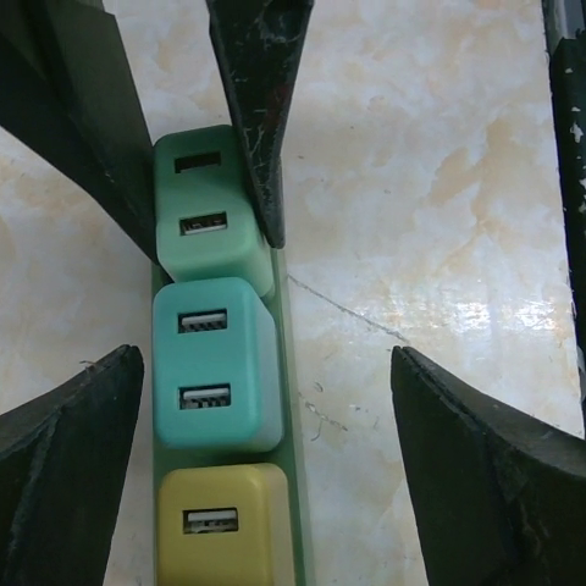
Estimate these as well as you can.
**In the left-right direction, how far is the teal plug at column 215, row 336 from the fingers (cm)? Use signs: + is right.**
-1.2

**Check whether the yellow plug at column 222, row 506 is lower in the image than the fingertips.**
yes

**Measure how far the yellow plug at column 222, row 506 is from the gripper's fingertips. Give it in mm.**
45

